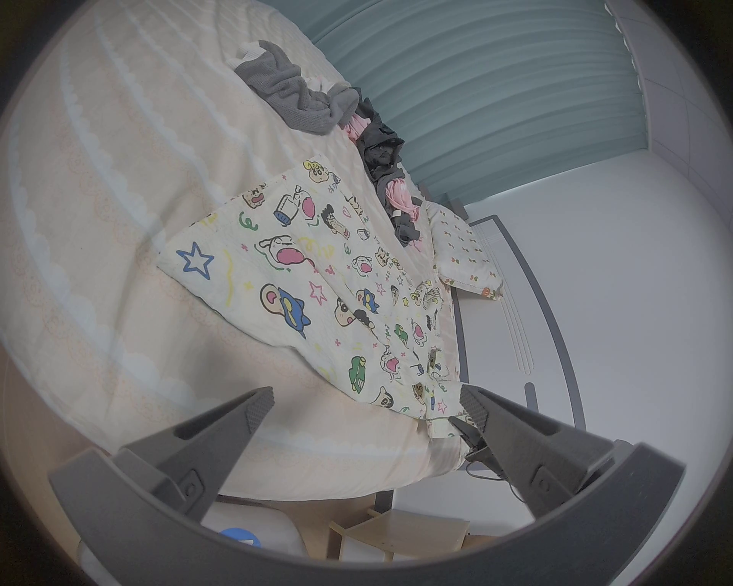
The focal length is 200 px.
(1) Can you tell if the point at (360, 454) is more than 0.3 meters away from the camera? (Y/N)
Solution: N.
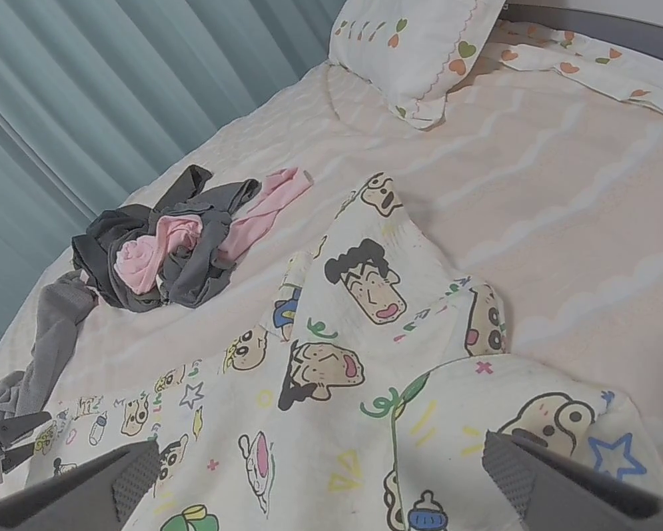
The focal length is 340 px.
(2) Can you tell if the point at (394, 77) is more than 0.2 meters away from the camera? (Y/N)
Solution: Y.
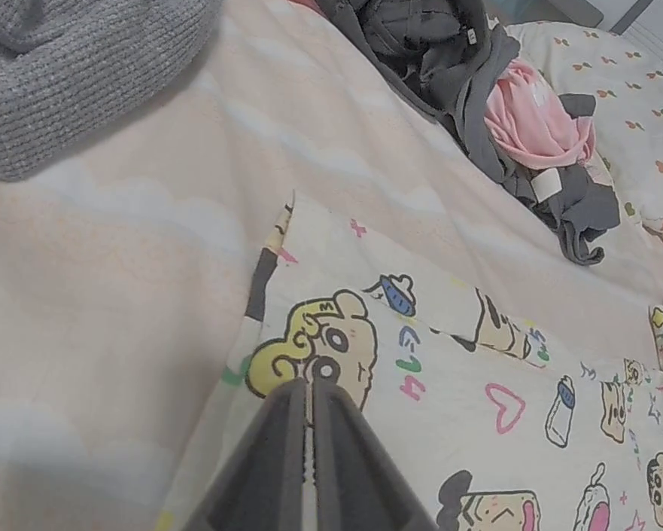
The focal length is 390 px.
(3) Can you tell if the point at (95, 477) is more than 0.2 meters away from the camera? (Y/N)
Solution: N.
